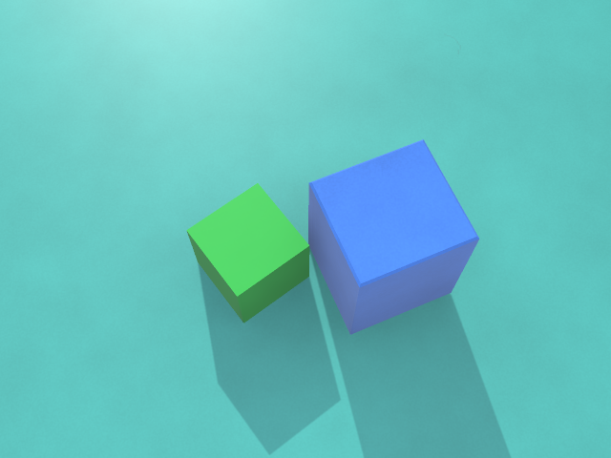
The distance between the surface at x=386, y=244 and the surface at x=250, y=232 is 52 mm.
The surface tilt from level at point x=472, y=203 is 0 deg.
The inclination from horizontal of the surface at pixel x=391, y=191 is 0 deg.
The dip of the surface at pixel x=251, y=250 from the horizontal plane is 0 deg.
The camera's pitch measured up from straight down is 24 deg.
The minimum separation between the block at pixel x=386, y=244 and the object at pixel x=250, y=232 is 5 mm.
